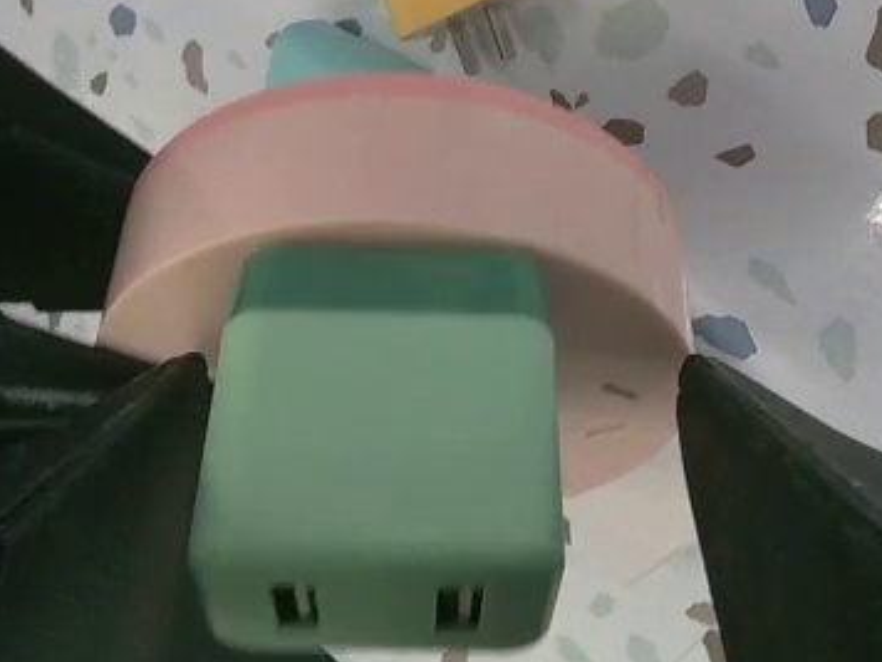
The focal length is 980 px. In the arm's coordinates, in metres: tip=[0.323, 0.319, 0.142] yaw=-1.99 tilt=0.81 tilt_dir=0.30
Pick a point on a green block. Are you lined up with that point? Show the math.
Green block: at (377, 509)
Where the gripper would land, going straight down: (732, 209)
Error right in the picture ≈ 0.022 m (as if seen from straight overhead; perspective puts the point's pixel left of the landing spot)
Error up in the picture ≈ 0.005 m (as if seen from straight overhead; perspective puts the point's pixel below the landing spot)
Picture right, in the arm's axes = (cos(yaw), sin(yaw)) = (cos(-1.99), sin(-1.99)) = (-0.407, -0.913)
Picture up, in the arm's axes = (-sin(yaw), cos(yaw)) = (0.913, -0.407)
Move = error right * picture right + error up * picture up = 0.022 * (-0.407, -0.913) + 0.005 * (0.913, -0.407) = (-0.004, -0.022) m
New position = tip + move = (0.323, 0.319) + (-0.004, -0.022) = (0.319, 0.297) m
Length of the move = sqrt((-0.004)^2 + (-0.022)^2) = 0.022 m
Lined up (within 0.02 m)? 0.022 >= 0.02, so no
